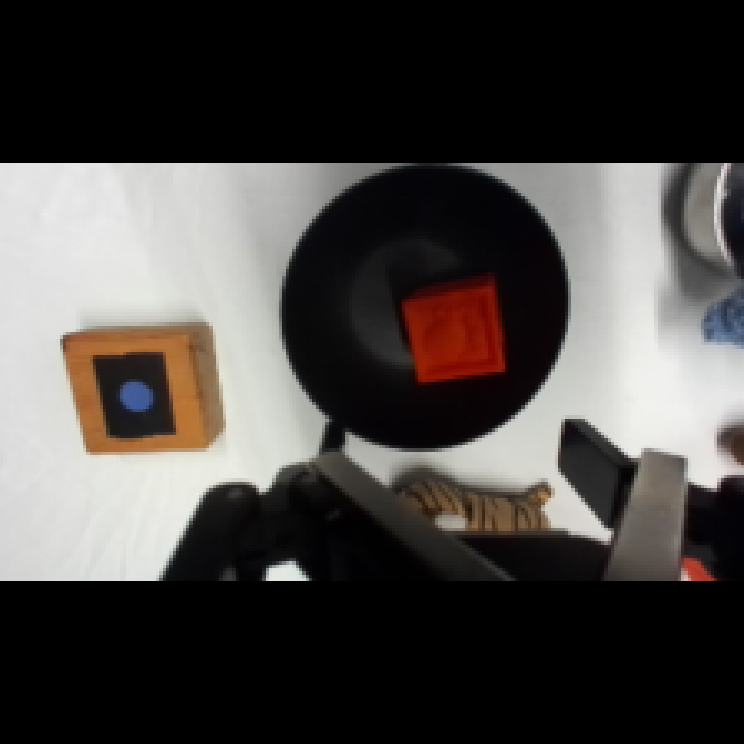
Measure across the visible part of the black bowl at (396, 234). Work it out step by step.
True span ≈ 17.4 cm
Edges: (283, 308), (566, 308)
Span in the image = 566 - 283 = 283 px
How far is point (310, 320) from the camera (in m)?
0.27
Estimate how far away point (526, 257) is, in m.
0.26
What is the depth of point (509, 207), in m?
0.24
